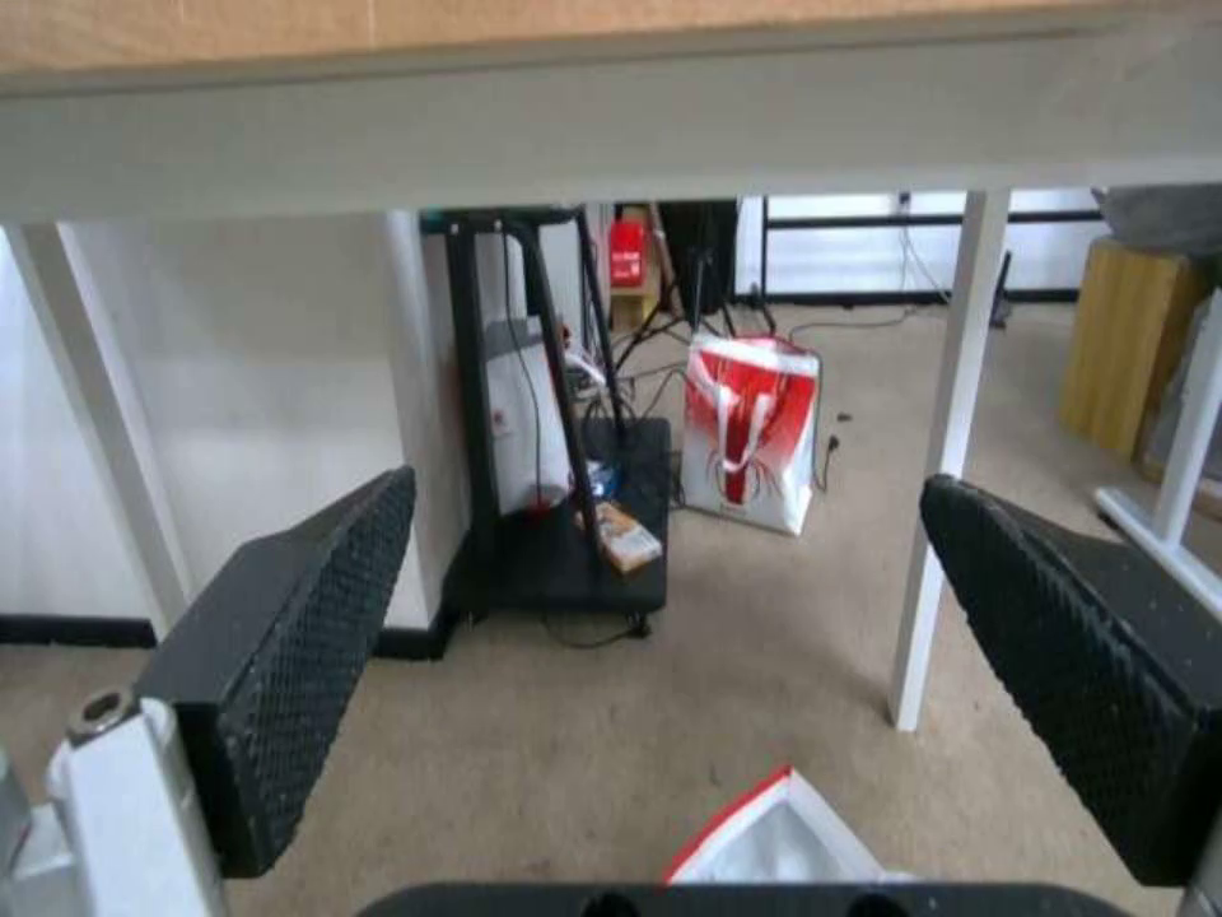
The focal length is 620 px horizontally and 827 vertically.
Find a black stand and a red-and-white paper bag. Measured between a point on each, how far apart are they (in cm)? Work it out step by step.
Black stand: at (532, 562), depth ≈ 116.9 cm
Red-and-white paper bag: at (752, 386), depth ≈ 130.2 cm
Difference in the image plane ≈ 51.7 cm
Depth difference = 130.2 − 116.9 = 13.3 cm
Straight-line distance = √(difference in the image plane² + depth difference²) = √(51.7² + 13.3²) = 53.4 cm
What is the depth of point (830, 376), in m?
2.14
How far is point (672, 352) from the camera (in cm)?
230.1
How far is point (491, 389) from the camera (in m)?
1.13
